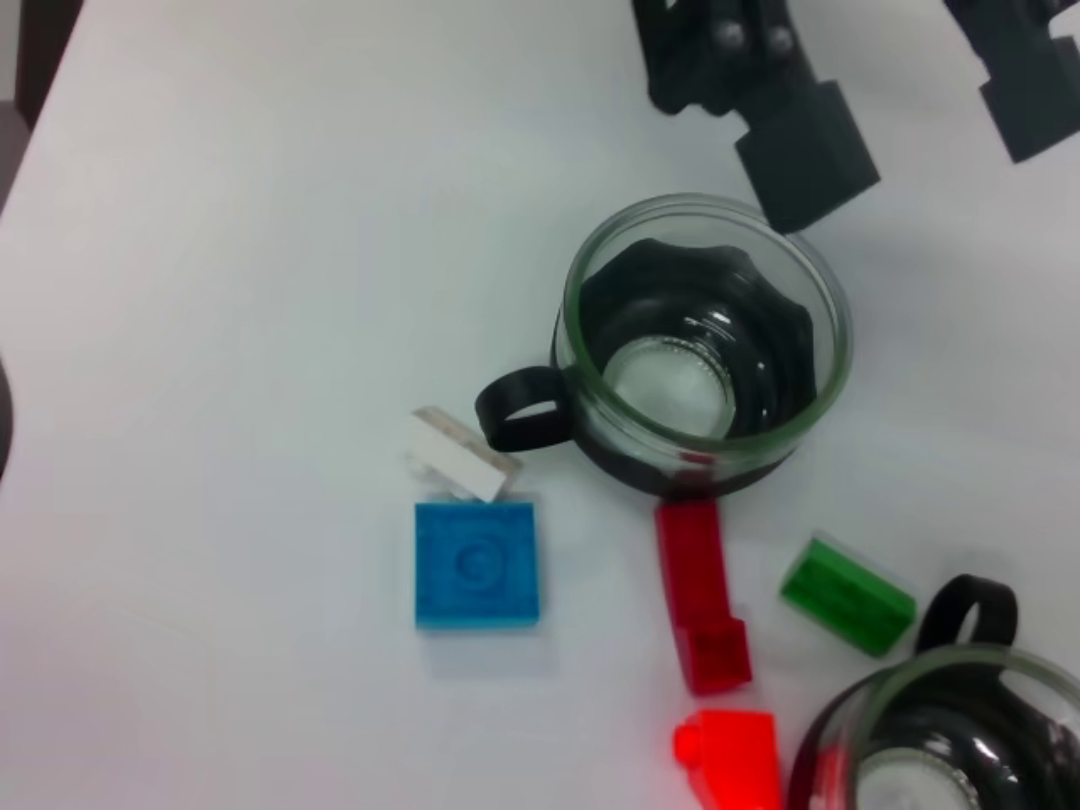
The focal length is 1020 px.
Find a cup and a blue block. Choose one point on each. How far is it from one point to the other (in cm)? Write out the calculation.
Cup: pixel (702, 338), depth ≈ 30.9 cm
Blue block: pixel (475, 547), depth ≈ 27.5 cm
Difference in the image plane ≈ 8.9 cm
Depth difference = 30.9 - 27.5 = 3.4 cm
Total distance = sqrt(difference in the image plane^2 + depth difference^2) = sqrt(8.9^2 + 3.4^2) = 9.5 cm
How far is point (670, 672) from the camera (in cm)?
27.6
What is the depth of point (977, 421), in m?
0.321
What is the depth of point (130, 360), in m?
0.293
